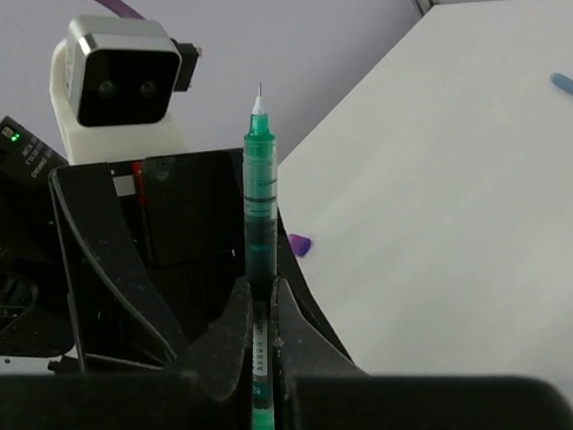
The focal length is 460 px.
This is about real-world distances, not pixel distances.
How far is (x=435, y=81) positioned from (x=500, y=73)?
9.0 cm

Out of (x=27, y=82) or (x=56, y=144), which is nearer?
(x=27, y=82)

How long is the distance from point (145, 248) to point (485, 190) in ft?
1.235

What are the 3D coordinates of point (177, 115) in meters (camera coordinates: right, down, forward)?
(-0.167, -0.153, 0.700)

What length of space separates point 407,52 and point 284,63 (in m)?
0.196

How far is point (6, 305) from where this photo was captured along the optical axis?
269mm

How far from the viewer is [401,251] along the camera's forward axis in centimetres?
47.8

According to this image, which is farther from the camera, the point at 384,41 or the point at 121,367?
the point at 384,41

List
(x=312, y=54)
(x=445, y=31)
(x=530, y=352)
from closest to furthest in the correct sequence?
1. (x=530, y=352)
2. (x=445, y=31)
3. (x=312, y=54)

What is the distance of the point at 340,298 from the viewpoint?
484 mm

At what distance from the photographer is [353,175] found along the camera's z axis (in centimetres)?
60.9

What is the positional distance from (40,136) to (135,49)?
52.0cm

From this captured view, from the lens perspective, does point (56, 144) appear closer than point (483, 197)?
No

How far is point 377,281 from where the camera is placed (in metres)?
0.470

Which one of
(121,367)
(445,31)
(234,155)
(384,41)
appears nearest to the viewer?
(121,367)

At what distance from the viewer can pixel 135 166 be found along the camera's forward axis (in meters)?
0.198

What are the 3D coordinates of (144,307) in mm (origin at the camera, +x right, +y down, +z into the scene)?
(-50, 33, 159)

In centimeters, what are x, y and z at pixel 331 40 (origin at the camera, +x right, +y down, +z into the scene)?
(7.5, -29.3, 77.8)

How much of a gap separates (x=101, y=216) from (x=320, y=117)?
681 mm

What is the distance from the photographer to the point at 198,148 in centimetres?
73.1

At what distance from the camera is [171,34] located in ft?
2.161

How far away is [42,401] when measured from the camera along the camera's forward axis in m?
0.032

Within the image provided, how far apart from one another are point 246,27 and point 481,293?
0.524m
